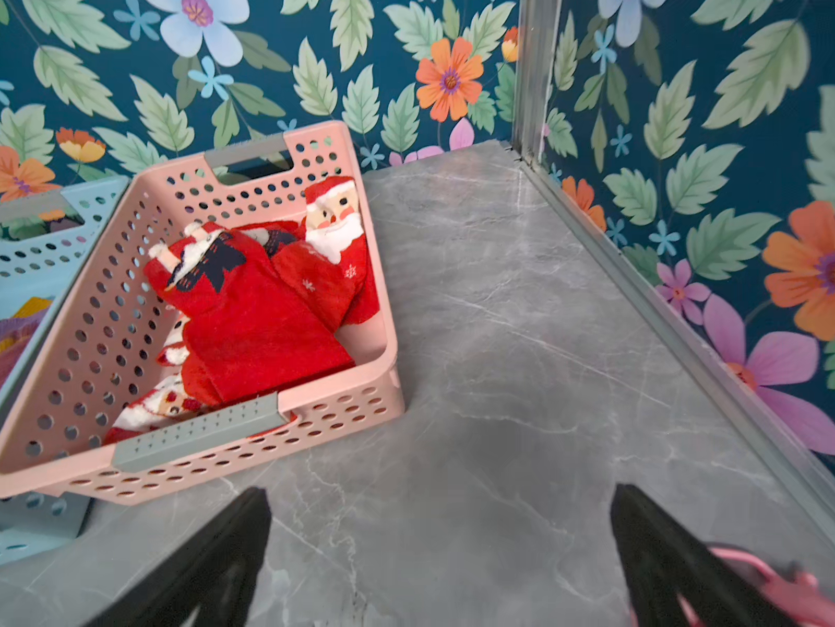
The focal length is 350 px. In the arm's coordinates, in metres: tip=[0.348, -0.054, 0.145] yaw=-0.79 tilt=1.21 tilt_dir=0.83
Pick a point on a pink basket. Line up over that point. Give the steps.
Pink basket: at (96, 369)
Spot straight below the gripper: (461, 580)
Offset right in the image ≈ -0.244 m
Offset up in the image ≈ 0.105 m
Image right, in the arm's axes = (cos(yaw), sin(yaw)) = (cos(-0.79), sin(-0.79)) = (0.704, -0.710)
Image up, in the arm's axes = (-sin(yaw), cos(yaw)) = (0.710, 0.704)
Move = offset right × image right + offset up × image up = -0.244 × (0.704, -0.710) + 0.105 × (0.710, 0.704) = (-0.097, 0.247) m
Target = tip + move = (0.348, -0.054) + (-0.097, 0.247) = (0.251, 0.193) m
Distance to move = √((-0.097)² + 0.247²) = 0.265 m
Lined up before moving (within 0.02 m)? 0.265 ≥ 0.02, so no
